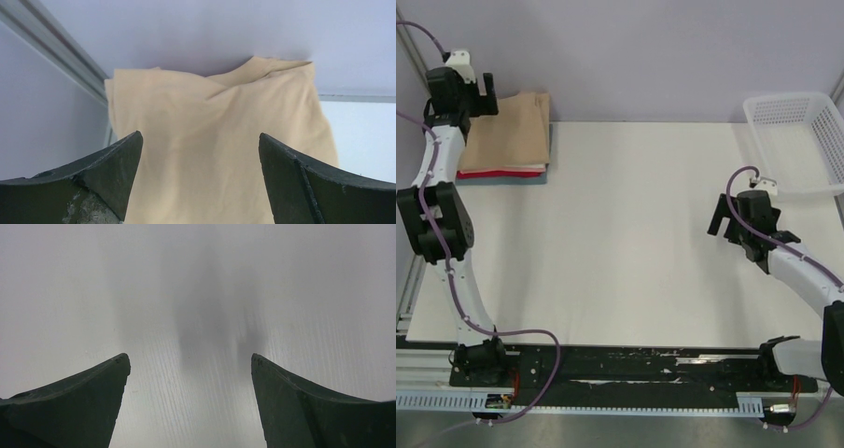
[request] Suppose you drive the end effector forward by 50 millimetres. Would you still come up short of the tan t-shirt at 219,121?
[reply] Yes.
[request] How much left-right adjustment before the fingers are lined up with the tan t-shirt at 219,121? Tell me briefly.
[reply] Roughly 24 millimetres right.
